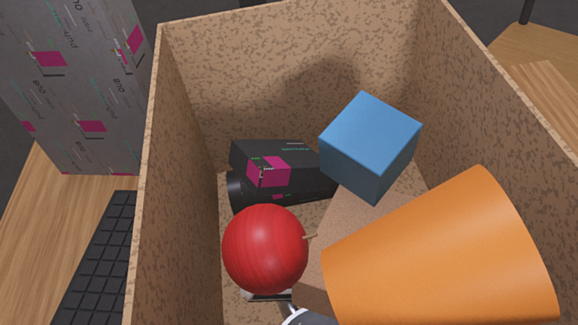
From the camera's viewpoint, the closer of the block located at (368, 147) and pixel (379, 93) is the block located at (368, 147).
From the lens, the box located at (277, 166) is about 39.6 cm away.
The distance between the lens and the cup located at (442, 262) is 21.3 cm.
The front-to-back separation from pixel (205, 16) back to pixel (73, 146) is 14.3 cm.
The vector from the cup located at (442, 262) to pixel (175, 298) has a length of 17.6 cm.
The camera sees pixel (175, 298) at a depth of 29.0 cm.
